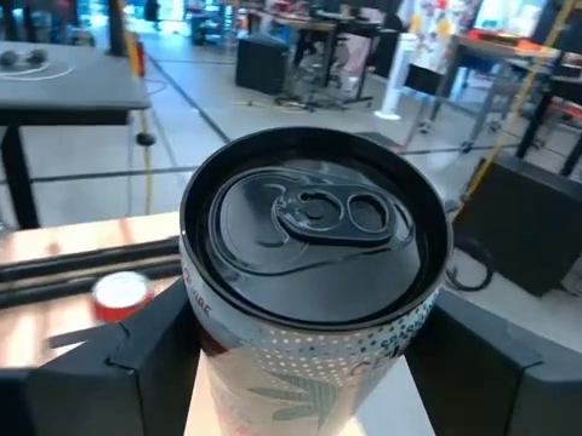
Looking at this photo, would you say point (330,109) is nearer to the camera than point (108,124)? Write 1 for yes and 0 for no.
0

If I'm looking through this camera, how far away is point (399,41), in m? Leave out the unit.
4.13

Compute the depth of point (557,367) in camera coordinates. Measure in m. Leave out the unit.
0.06

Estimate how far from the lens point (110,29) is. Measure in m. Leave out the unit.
1.08

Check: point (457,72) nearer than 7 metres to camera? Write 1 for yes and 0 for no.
1

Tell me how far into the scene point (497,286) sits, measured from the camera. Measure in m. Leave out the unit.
2.16

